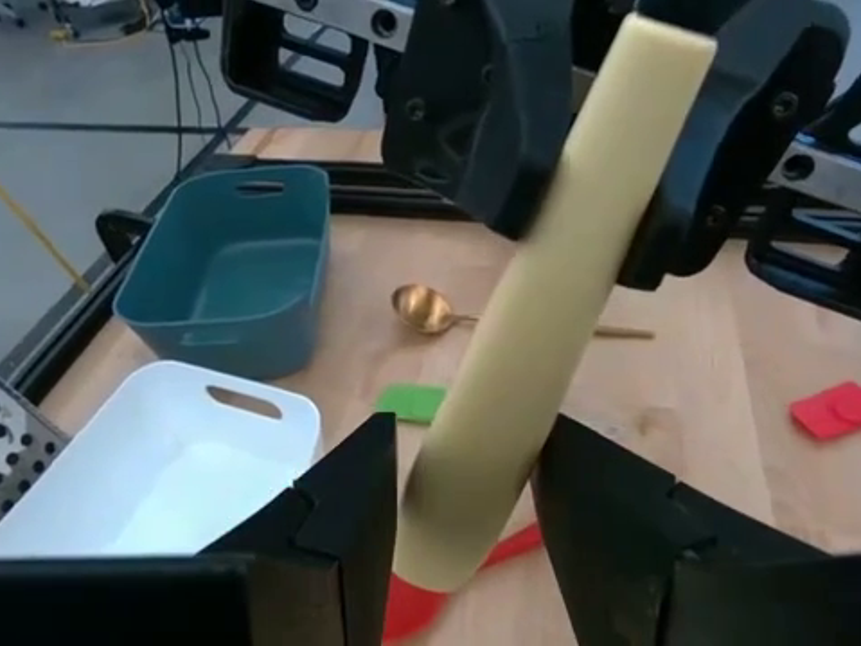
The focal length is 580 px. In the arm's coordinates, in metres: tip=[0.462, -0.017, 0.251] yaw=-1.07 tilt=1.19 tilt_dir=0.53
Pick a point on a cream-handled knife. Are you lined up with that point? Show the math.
Cream-handled knife: pixel (577, 269)
Spot straight below the gripper: below the picture
Gap right in the picture ~ 0.016 m
Gap up in the picture ~ -0.009 m (measured in the arm's xy plane; from this camera angle, the point appears above the landing spot)
Picture right, in the arm's axes = (cos(yaw), sin(yaw)) = (cos(-1.07), sin(-1.07)) = (0.480, -0.877)
Picture up, in the arm's axes = (-sin(yaw), cos(yaw)) = (0.877, 0.480)
Move = gap right * picture right + gap up * picture up = 0.016 * (0.480, -0.877) + (-0.009) * (0.877, 0.480) = (0.000, -0.018) m
Target = tip + move = (0.462, -0.017) + (0.000, -0.018) = (0.462, -0.035) m
Distance to move = sqrt(0.000**2 + (-0.018)**2) = 0.018 m
Lined up (within 0.02 m)? 0.018 < 0.02, so yes
